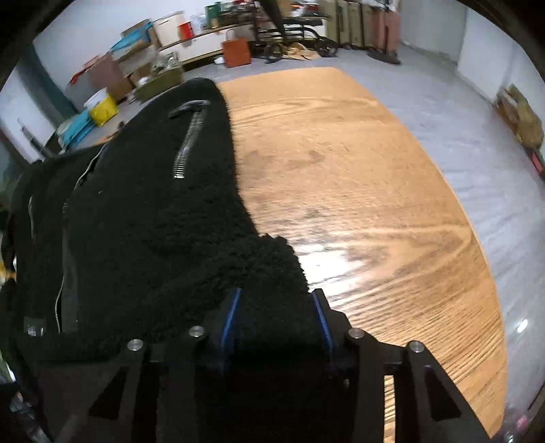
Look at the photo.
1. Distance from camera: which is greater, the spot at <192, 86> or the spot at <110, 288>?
the spot at <192, 86>
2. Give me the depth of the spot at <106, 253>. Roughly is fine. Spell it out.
one hundred fifty-four millimetres
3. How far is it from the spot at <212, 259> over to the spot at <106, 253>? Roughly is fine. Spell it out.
one hundred eighteen millimetres
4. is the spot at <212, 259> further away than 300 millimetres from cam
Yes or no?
no
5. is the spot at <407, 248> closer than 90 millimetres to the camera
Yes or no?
no
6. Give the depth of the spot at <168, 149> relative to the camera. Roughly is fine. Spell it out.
one hundred ninety-five millimetres
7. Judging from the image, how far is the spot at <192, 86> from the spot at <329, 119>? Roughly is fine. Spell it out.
two hundred two millimetres
